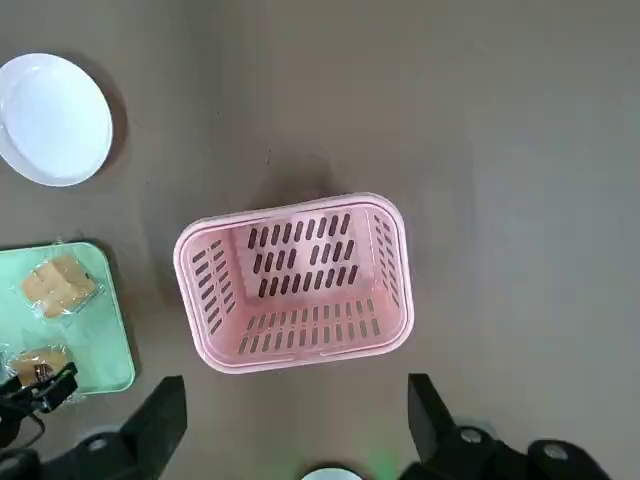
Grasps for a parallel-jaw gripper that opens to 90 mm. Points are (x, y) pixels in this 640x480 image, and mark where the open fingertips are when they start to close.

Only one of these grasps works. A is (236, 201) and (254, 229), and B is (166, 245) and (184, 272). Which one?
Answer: A

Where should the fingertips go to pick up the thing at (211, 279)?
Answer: [[281, 195], [286, 223]]

